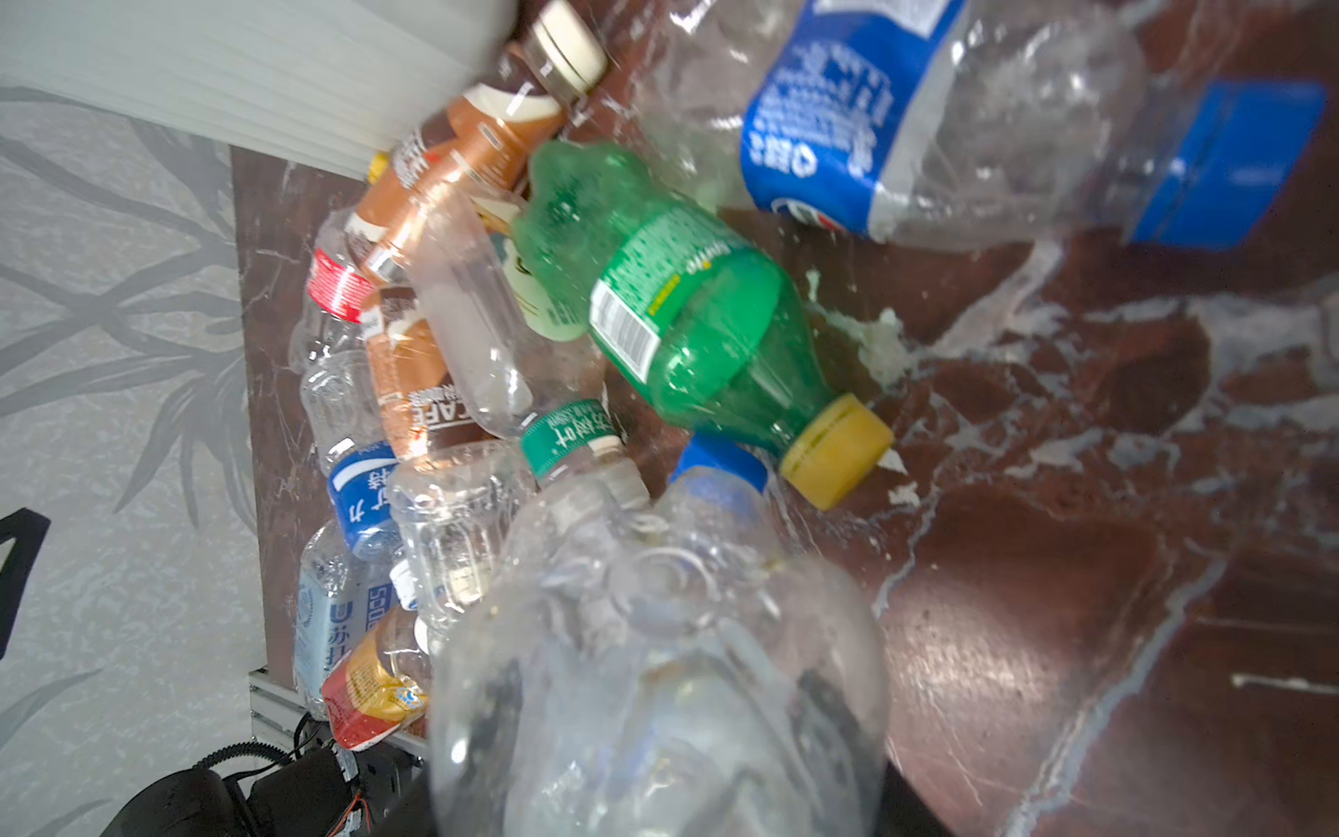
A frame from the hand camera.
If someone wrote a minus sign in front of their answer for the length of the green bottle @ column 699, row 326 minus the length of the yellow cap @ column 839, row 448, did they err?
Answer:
yes
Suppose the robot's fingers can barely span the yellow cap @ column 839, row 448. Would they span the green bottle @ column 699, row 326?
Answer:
no
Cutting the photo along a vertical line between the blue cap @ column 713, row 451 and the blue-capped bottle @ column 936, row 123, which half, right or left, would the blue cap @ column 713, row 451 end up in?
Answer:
left
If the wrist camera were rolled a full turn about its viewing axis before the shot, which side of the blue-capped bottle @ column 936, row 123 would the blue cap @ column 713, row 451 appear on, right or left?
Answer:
left
